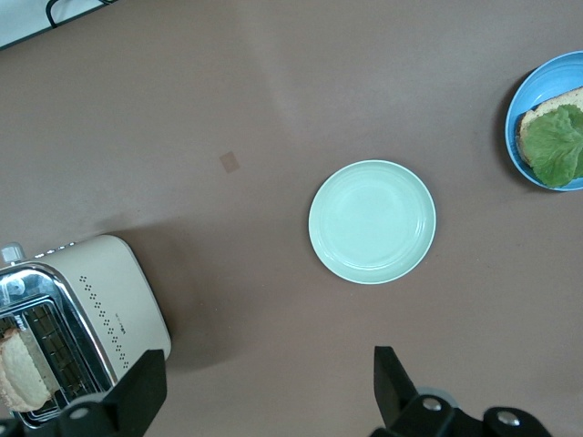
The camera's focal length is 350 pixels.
**If the camera-carrying gripper advances 50 centimetres, do the fingertips stop short of the point even with the toaster seen at column 82, row 300? (Y/N)**
N

**From the camera's view, compared with the toaster seen at column 82, row 300, is the mint-green plate seen at column 373, row 208 right or left?**
right

**Is the bread slice seen at column 25, row 389 farther right than the robot hand? (Y/N)**
N

**Considering only up and down in the image, which one takes the gripper away from the mint-green plate seen at column 373, row 208?**
down

**in the picture, is the mint-green plate seen at column 373, row 208 down or up relative to the bread slice seen at column 25, row 389?**
up

**Tell me if the toaster seen at column 82, row 300 is up or down from the mint-green plate seen at column 373, row 208 in this photo.**
down

